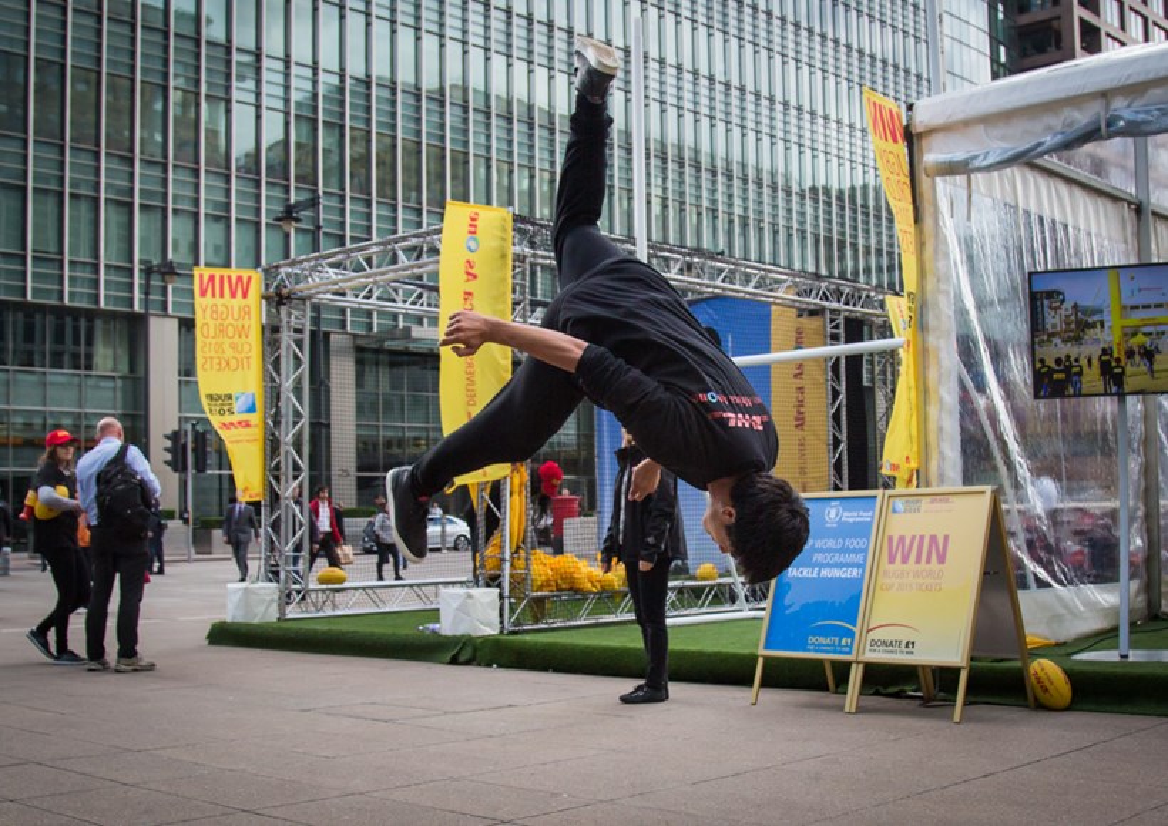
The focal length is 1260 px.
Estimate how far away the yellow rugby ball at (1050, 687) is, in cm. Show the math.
Opposite edges: (1048, 659), (1048, 709)
Physical span ≈ 28.8 cm
Span in pixels = 709 − 659 = 50 px
Distance = focal length × physical span ÷ span in pixels = 1260 × 28.8 ÷ 50 = 725.8 cm
